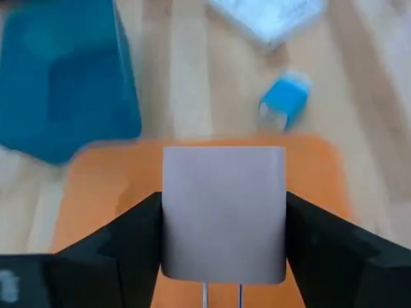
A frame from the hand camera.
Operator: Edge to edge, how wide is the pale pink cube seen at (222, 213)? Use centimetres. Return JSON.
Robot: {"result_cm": 3.9}
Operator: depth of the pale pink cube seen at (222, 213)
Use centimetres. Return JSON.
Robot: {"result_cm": 8.7}
